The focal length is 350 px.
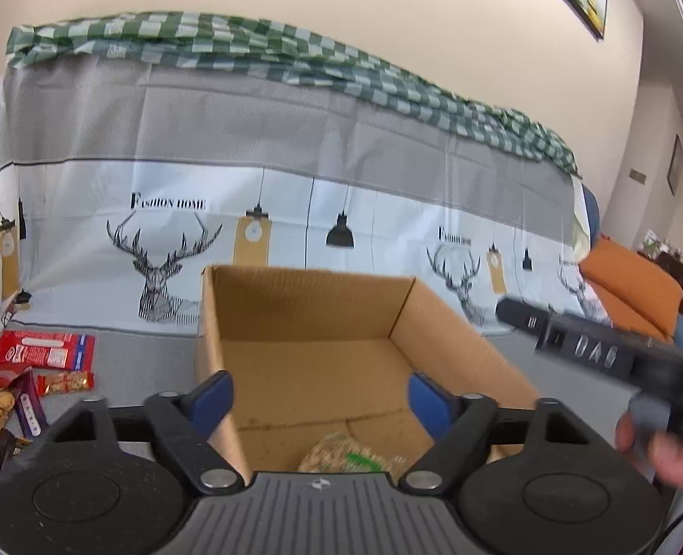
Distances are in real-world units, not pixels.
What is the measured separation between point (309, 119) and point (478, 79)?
2.061 ft

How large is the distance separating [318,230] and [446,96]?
457 millimetres

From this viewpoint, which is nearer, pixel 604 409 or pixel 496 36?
pixel 604 409

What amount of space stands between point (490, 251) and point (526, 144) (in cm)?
36.9

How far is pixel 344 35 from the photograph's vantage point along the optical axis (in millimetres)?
676

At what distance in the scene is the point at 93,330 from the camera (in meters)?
0.364

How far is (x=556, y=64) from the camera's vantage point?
0.956 metres

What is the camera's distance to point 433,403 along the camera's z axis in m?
0.115

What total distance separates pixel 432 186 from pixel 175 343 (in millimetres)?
598

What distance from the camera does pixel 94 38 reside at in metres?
0.337

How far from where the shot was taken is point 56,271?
0.400 metres

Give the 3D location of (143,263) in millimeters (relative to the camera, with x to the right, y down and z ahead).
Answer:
(-302, -24, 473)

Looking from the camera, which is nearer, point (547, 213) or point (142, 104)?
point (142, 104)

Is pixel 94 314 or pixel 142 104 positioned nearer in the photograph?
pixel 94 314

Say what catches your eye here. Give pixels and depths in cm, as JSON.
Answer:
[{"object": "cardboard box", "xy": [450, 336], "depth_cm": 40.6}]

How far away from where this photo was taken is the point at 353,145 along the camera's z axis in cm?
62.5

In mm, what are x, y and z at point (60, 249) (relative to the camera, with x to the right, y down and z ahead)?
(-429, -50, 407)

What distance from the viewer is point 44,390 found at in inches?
9.92
